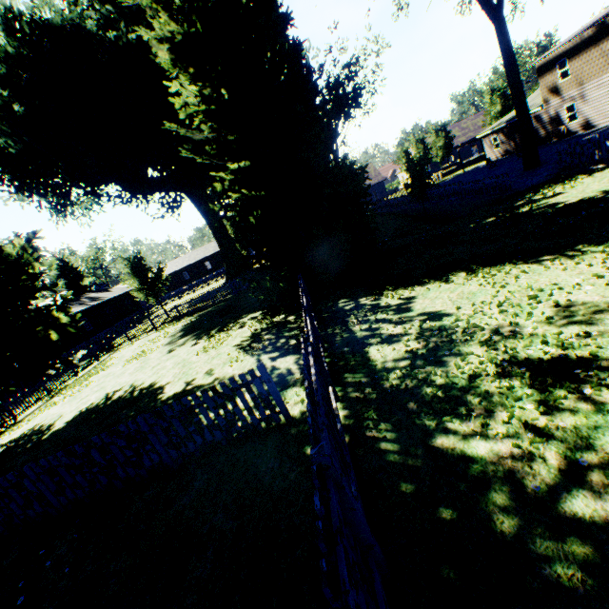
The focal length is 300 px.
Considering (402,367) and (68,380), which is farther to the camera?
(68,380)

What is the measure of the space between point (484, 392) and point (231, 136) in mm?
12254

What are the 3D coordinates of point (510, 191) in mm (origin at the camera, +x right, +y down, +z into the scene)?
(10550, -5775, 15594)

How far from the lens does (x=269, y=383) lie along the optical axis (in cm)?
563

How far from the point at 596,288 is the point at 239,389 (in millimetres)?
6829

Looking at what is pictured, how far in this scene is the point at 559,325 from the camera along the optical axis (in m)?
5.11

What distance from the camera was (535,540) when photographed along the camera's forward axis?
2.69 meters

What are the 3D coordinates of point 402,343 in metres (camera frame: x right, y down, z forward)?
(2.16, 0.87, 6.74)

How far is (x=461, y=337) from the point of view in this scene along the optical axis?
6.02 m

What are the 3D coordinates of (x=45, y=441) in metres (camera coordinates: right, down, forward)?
(-9.60, 5.06, 11.27)

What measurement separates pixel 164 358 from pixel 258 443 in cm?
1153

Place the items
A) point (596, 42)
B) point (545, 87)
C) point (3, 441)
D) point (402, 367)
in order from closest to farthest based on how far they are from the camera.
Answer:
point (402, 367), point (3, 441), point (596, 42), point (545, 87)

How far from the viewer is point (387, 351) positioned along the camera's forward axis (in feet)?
22.0

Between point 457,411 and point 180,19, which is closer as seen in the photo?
point 457,411

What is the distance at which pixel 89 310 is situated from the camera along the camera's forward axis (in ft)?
126

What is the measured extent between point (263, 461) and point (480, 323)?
493cm

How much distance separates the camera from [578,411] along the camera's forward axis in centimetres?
361

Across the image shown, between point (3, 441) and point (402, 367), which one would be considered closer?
point (402, 367)

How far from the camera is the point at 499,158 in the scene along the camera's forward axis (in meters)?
36.4

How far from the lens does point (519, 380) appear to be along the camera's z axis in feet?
14.3

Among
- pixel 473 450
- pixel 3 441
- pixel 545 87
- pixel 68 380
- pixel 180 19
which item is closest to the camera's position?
pixel 473 450

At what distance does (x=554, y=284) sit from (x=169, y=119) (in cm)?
3113

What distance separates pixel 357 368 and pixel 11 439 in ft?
54.0
